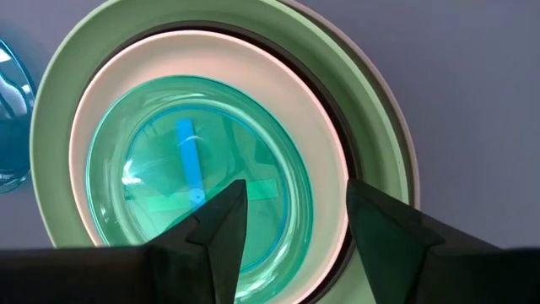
The teal-looking translucent small plate at x=160, y=160 is located twelve centimetres from the end effector's fingertips.
